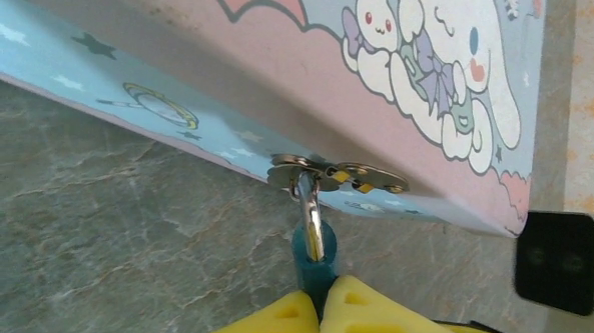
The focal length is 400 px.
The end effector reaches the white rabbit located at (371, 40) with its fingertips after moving 1 cm to the right, 6 cm up and 0 cm forward.
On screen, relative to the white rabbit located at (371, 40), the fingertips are lower.
